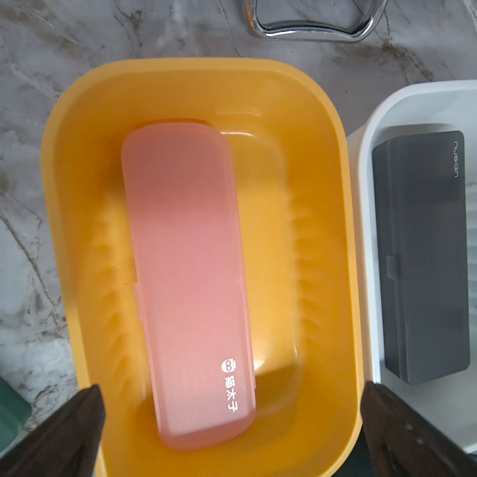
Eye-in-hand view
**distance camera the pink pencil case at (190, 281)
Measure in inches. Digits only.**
7.3

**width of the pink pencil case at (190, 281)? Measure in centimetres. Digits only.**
7.5

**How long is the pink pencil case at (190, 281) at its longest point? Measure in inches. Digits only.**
8.4

